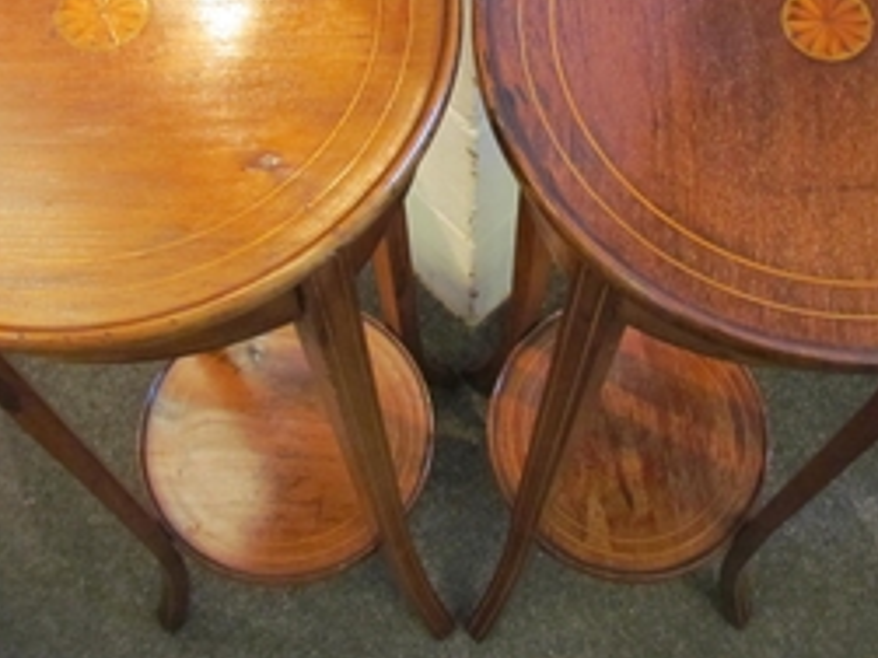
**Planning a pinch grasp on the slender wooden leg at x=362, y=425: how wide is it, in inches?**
1.3 in

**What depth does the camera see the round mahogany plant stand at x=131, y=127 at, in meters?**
0.881 m

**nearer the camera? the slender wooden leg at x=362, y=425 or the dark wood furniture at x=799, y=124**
the dark wood furniture

